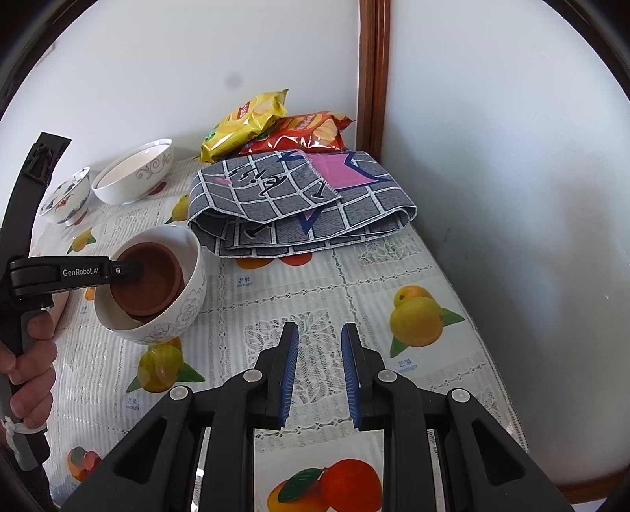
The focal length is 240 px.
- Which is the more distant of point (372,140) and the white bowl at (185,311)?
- point (372,140)
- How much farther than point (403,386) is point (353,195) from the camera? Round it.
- about 21 cm
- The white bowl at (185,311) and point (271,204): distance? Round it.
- about 16 cm
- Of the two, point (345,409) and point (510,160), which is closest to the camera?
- point (345,409)
